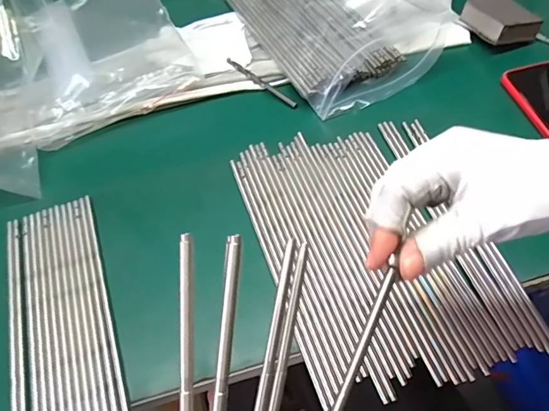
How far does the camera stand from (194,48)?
22.03 inches

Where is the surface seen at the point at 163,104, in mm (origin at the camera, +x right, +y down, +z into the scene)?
(-126, -115, 517)

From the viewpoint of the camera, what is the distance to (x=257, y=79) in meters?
0.52

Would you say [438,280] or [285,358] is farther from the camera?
[438,280]

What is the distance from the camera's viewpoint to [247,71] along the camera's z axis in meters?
0.53

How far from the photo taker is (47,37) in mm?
575

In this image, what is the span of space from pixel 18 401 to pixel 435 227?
0.33 metres

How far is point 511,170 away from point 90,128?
16.99 inches

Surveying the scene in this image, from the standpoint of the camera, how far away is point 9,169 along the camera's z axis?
0.46 meters

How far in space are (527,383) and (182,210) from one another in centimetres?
80.0

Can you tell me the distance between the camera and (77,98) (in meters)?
0.51

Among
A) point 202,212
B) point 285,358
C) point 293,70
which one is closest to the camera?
point 285,358

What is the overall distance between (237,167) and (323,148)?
0.09 metres

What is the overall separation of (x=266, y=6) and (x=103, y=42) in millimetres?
211

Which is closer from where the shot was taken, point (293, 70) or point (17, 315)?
point (17, 315)

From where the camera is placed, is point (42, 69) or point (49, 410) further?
point (42, 69)

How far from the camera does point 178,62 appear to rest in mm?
521

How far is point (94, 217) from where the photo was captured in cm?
44.5

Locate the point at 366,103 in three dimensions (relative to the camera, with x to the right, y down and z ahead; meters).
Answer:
(0.103, -0.114, 0.500)

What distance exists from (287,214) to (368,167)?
0.311 ft

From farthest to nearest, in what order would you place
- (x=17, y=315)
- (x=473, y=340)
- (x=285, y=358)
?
(x=17, y=315), (x=473, y=340), (x=285, y=358)

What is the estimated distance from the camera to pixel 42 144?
1.586 ft

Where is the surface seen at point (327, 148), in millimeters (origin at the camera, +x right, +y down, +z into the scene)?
(55, -59, 467)
